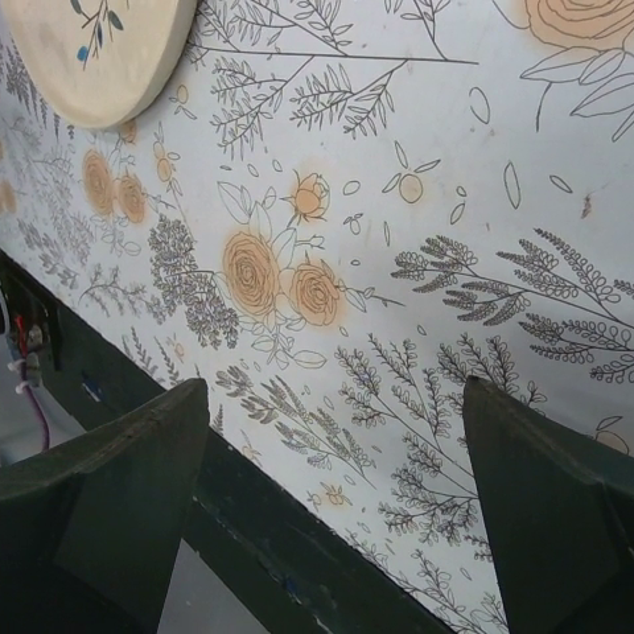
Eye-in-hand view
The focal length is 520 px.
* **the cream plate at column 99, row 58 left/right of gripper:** left
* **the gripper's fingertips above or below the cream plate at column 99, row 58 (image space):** below
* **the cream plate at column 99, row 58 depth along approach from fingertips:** 0.188 m
